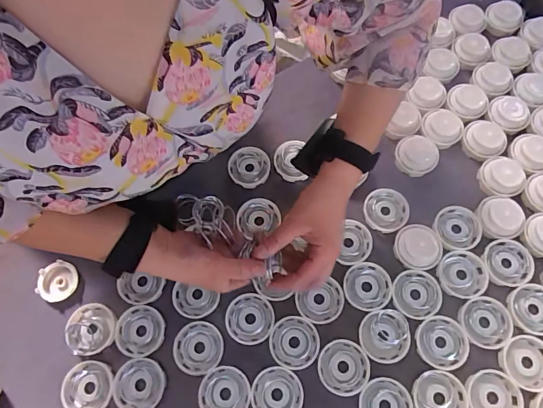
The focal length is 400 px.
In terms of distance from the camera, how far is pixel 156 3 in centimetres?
23.8

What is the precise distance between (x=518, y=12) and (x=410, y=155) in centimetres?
32.6

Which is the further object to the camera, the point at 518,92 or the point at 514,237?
the point at 518,92

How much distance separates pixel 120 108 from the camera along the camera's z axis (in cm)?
27.2

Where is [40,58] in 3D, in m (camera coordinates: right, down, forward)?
(-0.128, -0.081, 0.218)

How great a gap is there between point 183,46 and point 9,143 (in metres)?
0.13

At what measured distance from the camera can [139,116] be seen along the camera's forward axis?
28.7 centimetres

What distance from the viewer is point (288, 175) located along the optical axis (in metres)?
0.59

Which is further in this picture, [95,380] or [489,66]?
[489,66]

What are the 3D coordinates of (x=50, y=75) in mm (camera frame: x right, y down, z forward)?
(-129, -75, 230)

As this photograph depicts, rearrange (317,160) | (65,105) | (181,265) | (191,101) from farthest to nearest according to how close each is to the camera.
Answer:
1. (317,160)
2. (181,265)
3. (191,101)
4. (65,105)

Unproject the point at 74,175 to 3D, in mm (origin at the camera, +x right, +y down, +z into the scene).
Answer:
(-145, -21, 292)

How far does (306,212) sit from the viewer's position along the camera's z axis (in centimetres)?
38.7

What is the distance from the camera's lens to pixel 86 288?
532 mm

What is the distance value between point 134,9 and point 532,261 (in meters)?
0.54

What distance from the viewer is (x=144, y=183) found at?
0.34m

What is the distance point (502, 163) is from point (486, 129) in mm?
56

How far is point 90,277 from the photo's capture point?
1.768ft

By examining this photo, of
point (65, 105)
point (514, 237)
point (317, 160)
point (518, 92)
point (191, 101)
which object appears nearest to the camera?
point (65, 105)

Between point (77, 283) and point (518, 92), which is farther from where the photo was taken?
point (518, 92)

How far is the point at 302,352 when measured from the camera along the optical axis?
500 mm

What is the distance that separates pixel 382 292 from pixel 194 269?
261 millimetres

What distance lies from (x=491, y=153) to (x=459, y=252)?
0.15m
